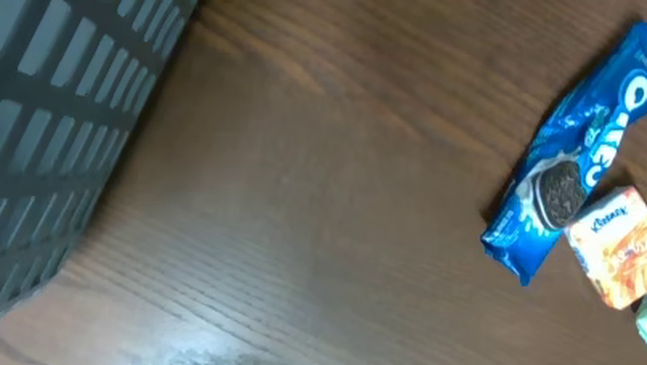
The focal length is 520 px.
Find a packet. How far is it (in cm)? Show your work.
Location: (631, 86)
Edges: (546, 122), (604, 170)
Apparent span = √((604 − 546)² + (170 − 122)²) = 75 px
Physical span ≈ 5.2 cm
Depth = focal length × physical span ÷ apparent span = 520 × 5.2 ÷ 75 = 36.1 cm
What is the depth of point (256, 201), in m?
0.36
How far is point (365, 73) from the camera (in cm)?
35.8
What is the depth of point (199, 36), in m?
0.34
